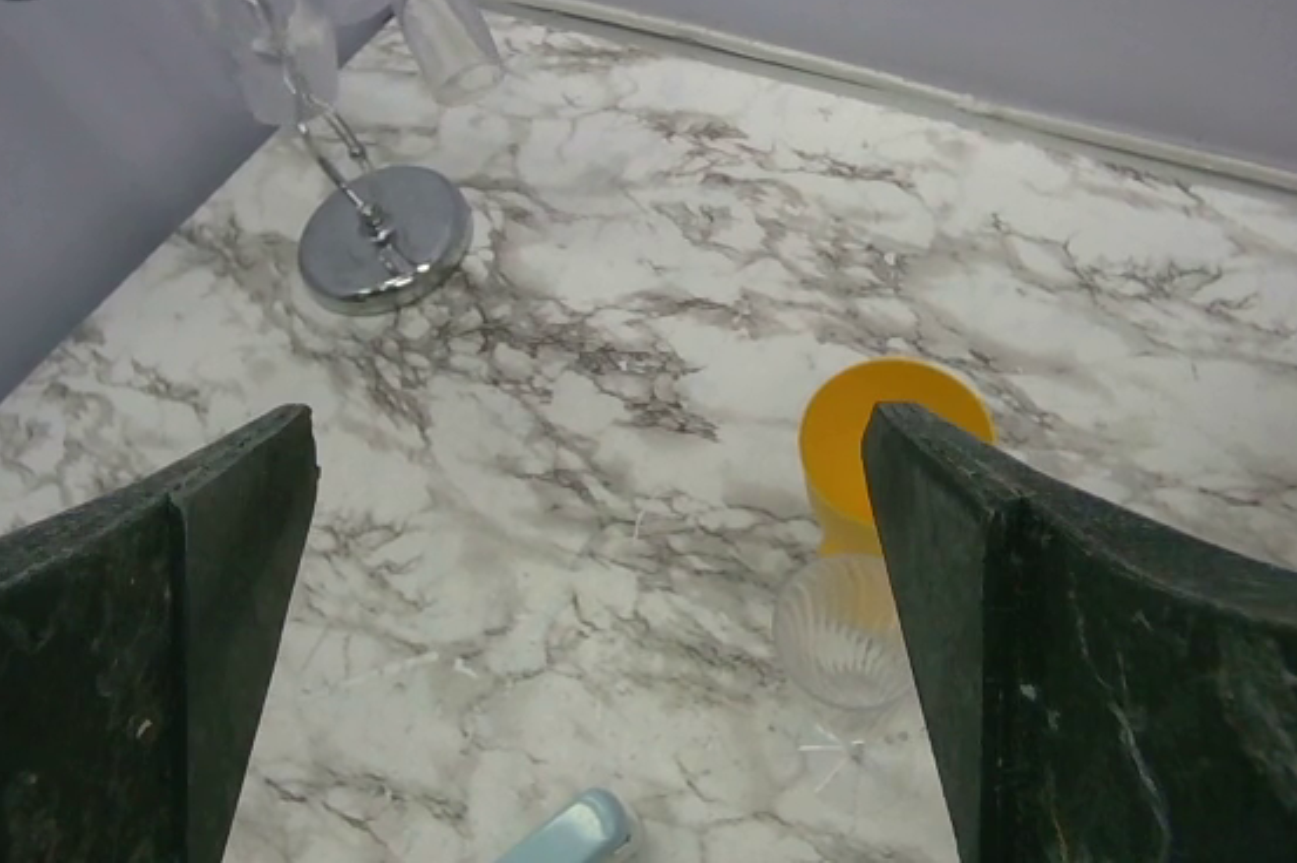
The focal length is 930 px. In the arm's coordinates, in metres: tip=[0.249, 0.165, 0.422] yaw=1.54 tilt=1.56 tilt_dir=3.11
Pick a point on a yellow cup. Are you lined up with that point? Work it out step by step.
Yellow cup: pixel (833, 423)
Spot straight below the gripper: (772, 838)
Offset right in the picture ≈ 0.055 m
Offset up in the picture ≈ 0.137 m
Picture right, in the arm's axes = (cos(yaw), sin(yaw)) = (cos(1.54), sin(1.54)) = (0.031, 1.000)
Picture up, in the arm's axes = (-sin(yaw), cos(yaw)) = (-1.000, 0.031)
Move = offset right * picture right + offset up * picture up = 0.055 * (0.031, 1.000) + 0.137 * (-1.000, 0.031) = (-0.135, 0.059) m
New position = tip + move = (0.249, 0.165) + (-0.135, 0.059) = (0.114, 0.224) m
Distance to move = sqrt((-0.135)^2 + 0.059^2) = 0.147 m
Lined up (within 0.02 m)? 0.147 >= 0.02, so no
